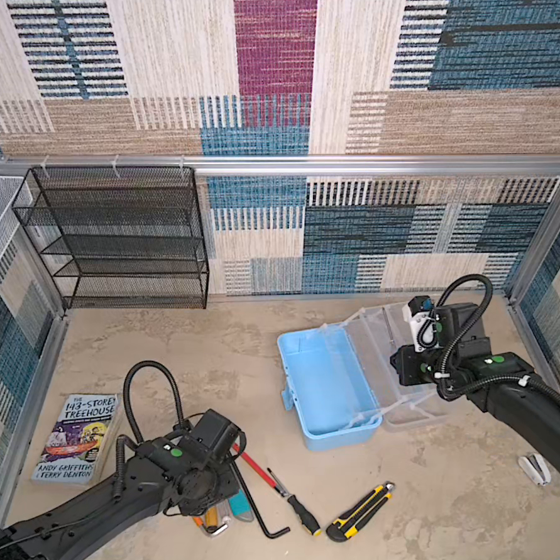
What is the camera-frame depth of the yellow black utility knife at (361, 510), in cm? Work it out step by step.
Edge pixels: (331, 540), (391, 480)
True span ≈ 16.4 cm
Apparent span = √((391 - 331)² + (540 - 480)²) = 85 px
Focal length ≈ 480 px
Distance from the camera = focal length · true span / apparent span = 480 · 16.4 / 85 = 92.6 cm
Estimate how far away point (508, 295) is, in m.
1.260
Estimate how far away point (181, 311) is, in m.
1.214
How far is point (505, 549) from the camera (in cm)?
84.1
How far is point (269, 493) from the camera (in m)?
0.907
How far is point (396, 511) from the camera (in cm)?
88.8
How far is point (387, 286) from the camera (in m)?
1.268
